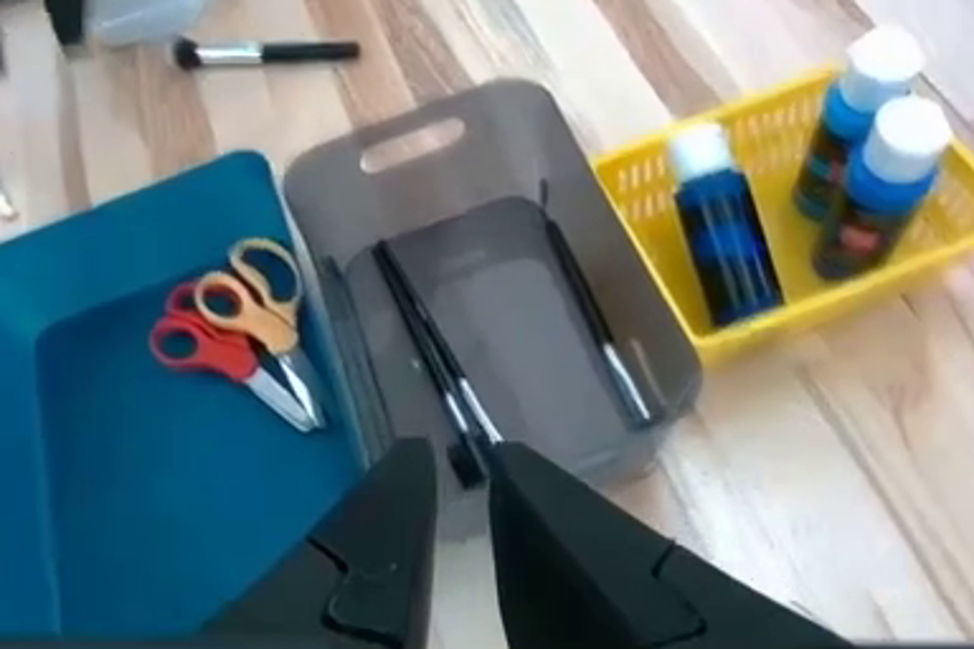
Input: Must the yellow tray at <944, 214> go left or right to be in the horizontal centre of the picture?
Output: left
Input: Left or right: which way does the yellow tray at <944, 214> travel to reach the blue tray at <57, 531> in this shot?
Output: left
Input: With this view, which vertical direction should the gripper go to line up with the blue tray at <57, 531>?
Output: down
